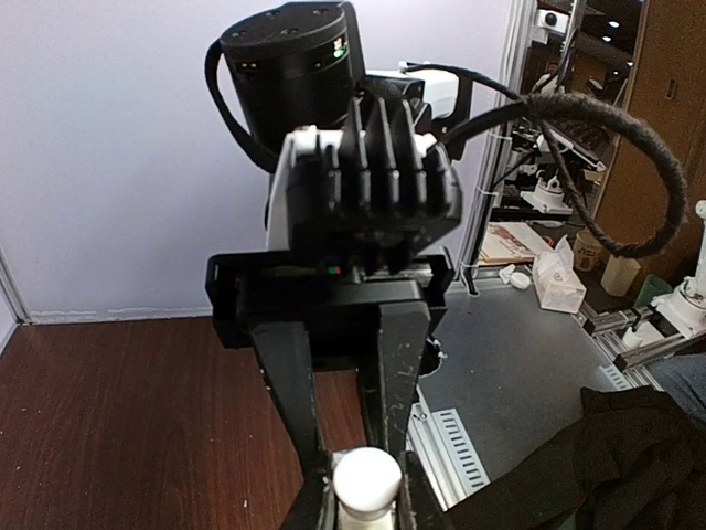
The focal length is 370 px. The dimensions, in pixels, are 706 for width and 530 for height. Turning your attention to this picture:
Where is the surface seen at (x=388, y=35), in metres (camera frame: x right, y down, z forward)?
(0.041, -0.380, 0.504)

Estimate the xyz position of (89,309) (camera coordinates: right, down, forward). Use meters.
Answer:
(-0.574, 0.070, 0.635)

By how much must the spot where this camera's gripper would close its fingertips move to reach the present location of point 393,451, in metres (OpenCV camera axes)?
(0.009, 0.006, 0.024)

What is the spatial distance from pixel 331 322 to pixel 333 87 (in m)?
0.099

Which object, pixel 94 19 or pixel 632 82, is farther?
pixel 632 82

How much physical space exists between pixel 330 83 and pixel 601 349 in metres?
0.747

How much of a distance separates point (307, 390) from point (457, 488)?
1.323ft

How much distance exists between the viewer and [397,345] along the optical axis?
127 millimetres

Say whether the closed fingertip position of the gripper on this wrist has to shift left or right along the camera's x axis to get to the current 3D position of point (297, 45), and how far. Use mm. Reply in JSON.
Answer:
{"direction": "left", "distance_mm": 27}

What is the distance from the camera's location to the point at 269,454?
442mm

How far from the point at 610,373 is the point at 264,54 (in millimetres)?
745

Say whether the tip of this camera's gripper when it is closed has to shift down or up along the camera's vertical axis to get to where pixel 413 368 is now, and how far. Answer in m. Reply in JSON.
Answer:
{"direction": "up", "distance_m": 0.021}

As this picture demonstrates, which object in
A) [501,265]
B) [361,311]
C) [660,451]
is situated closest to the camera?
[361,311]

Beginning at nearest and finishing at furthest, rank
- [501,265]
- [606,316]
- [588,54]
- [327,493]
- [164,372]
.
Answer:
[327,493] < [164,372] < [606,316] < [501,265] < [588,54]

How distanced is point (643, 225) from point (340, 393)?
269.8 cm

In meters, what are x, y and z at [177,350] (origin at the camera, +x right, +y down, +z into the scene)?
(-0.318, 0.127, 0.573)

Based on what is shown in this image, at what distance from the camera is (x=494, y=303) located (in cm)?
75.2

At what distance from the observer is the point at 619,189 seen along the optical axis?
2275 millimetres

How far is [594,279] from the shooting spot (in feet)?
7.698

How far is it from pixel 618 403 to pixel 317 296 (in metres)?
0.606

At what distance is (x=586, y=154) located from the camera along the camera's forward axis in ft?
1.768

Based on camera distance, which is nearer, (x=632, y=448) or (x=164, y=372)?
(x=632, y=448)

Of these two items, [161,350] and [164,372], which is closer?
[164,372]

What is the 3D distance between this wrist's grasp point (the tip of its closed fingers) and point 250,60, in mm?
150

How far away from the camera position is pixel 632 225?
2243 millimetres

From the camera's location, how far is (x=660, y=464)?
1.126 ft

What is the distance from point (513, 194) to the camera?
1253 millimetres
